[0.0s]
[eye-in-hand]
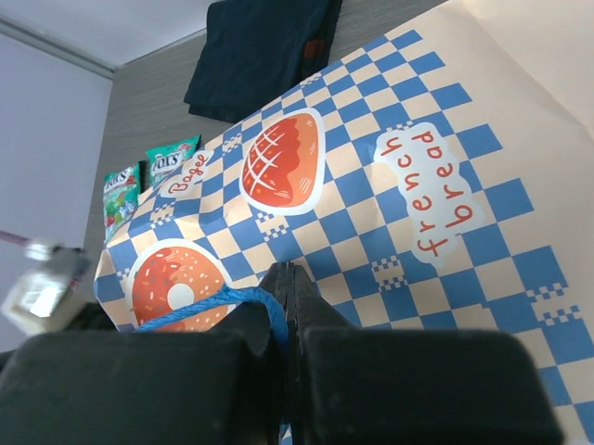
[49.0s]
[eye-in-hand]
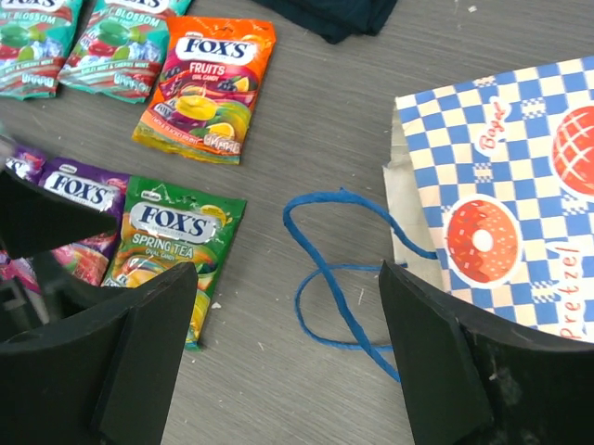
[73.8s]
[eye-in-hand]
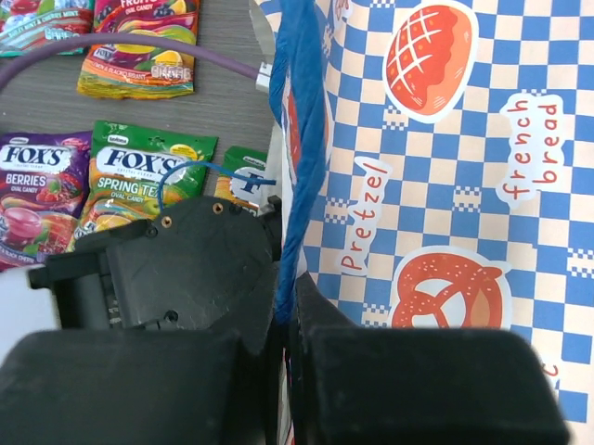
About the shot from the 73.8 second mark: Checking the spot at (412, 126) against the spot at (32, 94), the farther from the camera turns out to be the spot at (32, 94).
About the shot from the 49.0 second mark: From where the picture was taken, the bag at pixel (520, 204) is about twenty centimetres away.
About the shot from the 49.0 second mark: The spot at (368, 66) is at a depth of forty centimetres.
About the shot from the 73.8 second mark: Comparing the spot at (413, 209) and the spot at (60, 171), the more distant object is the spot at (60, 171).
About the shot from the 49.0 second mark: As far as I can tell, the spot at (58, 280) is sixteen centimetres from the camera.
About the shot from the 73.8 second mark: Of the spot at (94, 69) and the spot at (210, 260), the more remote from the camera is the spot at (94, 69).
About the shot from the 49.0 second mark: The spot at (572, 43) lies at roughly thirty-six centimetres from the camera.
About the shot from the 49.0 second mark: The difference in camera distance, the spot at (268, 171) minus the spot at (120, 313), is thirty-one centimetres.
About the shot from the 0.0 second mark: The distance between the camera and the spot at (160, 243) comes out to sixteen centimetres.
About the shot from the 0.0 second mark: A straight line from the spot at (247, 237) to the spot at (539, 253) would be ten centimetres long.
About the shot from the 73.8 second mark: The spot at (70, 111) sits forty-two centimetres from the camera.
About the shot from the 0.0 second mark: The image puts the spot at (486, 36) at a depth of fourteen centimetres.
